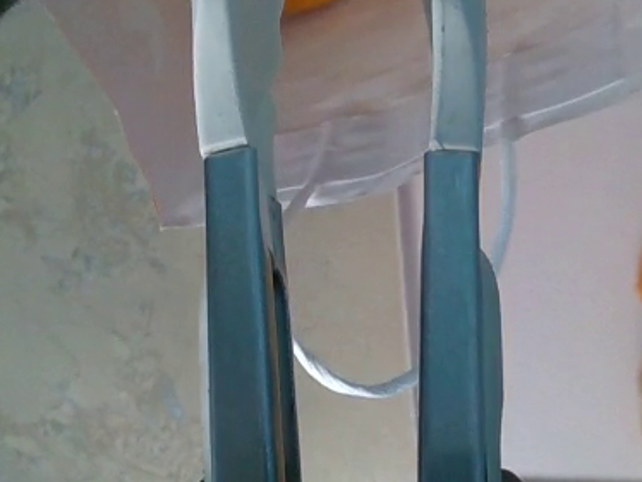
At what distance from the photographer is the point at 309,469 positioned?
1.356ft

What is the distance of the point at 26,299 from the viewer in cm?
56.8

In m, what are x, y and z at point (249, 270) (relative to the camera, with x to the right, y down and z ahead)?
(-0.009, 0.004, 0.083)

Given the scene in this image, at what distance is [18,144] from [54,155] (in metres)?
0.049

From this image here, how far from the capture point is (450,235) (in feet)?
0.274

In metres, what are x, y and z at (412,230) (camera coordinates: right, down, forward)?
(0.054, -0.006, 0.392)

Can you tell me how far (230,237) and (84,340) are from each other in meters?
0.482

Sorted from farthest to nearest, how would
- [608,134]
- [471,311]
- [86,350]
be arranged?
[86,350] → [608,134] → [471,311]

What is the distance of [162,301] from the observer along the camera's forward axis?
490 millimetres

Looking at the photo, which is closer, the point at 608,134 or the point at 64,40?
the point at 608,134

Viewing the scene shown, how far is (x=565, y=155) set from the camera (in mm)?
349

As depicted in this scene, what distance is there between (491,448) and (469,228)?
0.088 feet

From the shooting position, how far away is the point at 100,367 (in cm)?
51.6

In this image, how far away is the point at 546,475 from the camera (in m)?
0.337

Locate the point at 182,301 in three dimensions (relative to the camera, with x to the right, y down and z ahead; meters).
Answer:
(-0.097, 0.043, 0.479)

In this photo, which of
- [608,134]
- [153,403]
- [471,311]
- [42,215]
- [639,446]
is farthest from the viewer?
[42,215]

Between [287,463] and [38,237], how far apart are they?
21.26 inches

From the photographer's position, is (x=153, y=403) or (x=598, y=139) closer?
(x=598, y=139)

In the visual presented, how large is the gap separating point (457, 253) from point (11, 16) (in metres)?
0.634

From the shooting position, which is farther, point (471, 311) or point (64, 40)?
point (64, 40)

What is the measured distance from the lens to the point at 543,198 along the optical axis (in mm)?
353

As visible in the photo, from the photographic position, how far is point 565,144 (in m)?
0.350

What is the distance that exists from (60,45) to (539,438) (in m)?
0.482
